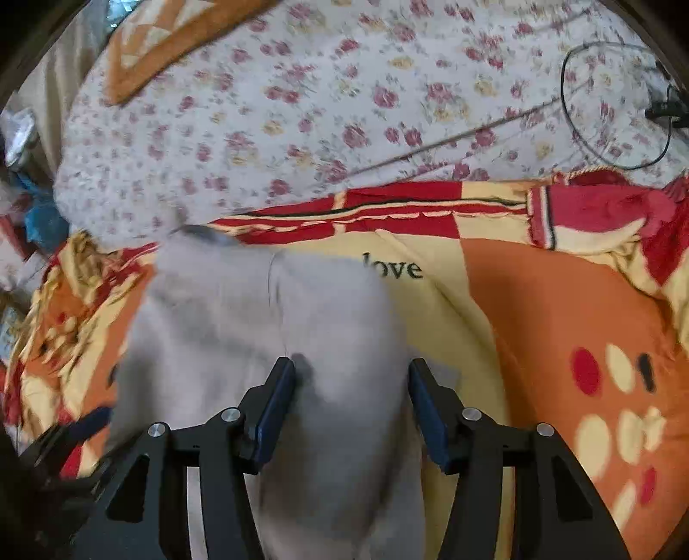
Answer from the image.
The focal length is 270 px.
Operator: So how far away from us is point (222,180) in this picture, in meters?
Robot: 0.311 m
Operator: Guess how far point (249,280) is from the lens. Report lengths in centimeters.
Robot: 15.7 cm
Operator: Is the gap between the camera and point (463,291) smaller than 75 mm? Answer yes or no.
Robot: No
